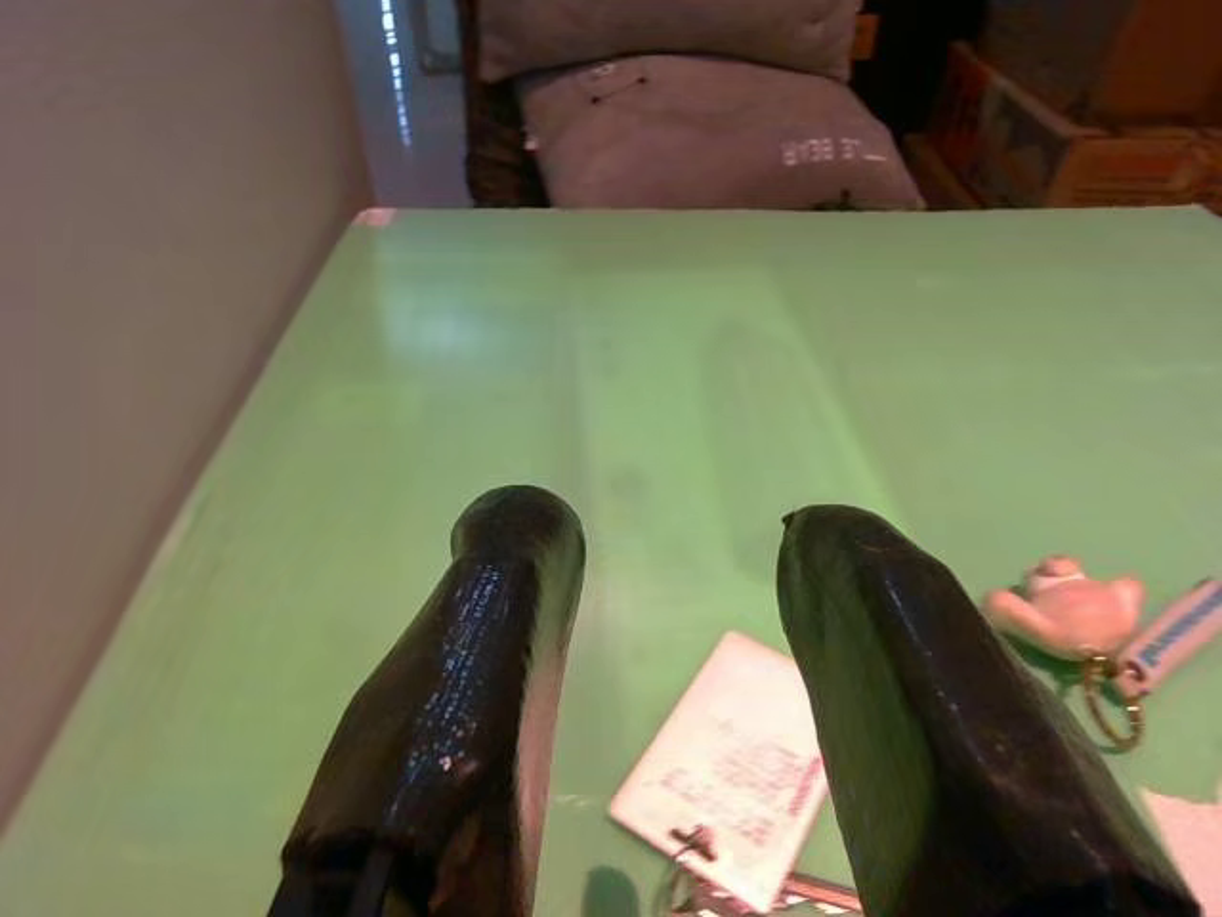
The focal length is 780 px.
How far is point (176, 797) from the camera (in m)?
0.245
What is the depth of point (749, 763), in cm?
25.0
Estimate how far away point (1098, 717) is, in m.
0.266
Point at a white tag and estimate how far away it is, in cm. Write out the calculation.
Location: (736, 767)
Edges: (669, 717), (816, 816)
Apparent size = √((816 − 669)² + (816 − 717)²) = 177 px
Actual size ≈ 5.4 cm
Depth = focal length × actual size / apparent size = 780 × 5.4 / 177 = 23.8 cm
